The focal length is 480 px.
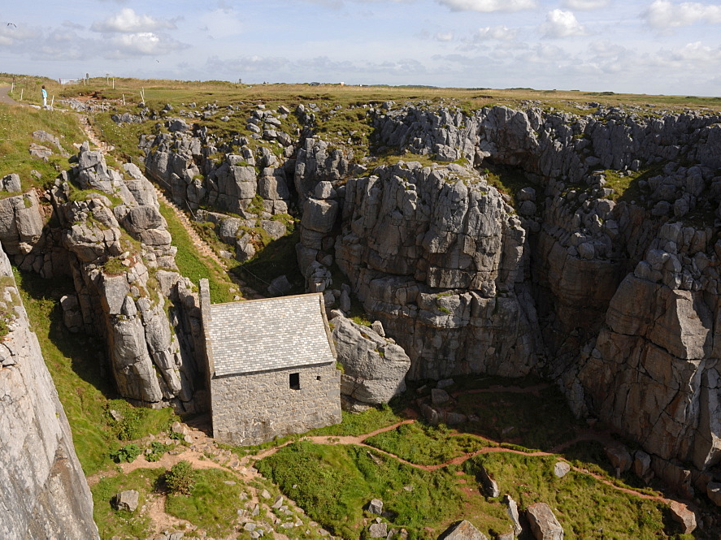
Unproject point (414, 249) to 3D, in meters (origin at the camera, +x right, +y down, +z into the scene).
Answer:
(3.95, -1.47, 34.43)

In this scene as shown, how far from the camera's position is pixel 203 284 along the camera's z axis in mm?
30313

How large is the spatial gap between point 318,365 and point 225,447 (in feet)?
23.3

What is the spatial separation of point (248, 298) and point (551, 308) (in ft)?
76.1

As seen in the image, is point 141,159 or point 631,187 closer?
point 631,187

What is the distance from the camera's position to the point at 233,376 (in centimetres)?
2775

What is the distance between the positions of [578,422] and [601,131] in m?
23.0

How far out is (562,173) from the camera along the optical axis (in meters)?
38.7

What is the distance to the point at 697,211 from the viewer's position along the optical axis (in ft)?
97.8

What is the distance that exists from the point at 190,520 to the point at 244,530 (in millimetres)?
2576

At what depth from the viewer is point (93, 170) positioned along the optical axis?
101 ft

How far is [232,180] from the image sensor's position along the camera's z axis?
42640mm

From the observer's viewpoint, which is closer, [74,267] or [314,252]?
[74,267]

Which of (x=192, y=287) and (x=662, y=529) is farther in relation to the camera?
(x=192, y=287)

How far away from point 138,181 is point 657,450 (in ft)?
124

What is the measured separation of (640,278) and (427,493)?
1811 centimetres

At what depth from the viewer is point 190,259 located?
37.0m

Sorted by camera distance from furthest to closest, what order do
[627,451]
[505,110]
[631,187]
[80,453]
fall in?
[505,110] → [631,187] → [627,451] → [80,453]

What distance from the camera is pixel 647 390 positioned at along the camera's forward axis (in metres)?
28.8

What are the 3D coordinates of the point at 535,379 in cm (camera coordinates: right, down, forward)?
(1271, 797, 3444)

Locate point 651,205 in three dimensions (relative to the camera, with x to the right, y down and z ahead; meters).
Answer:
(19.73, -4.35, 31.96)

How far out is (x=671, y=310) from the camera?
27.4m

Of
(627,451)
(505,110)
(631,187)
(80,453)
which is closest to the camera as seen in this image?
(80,453)
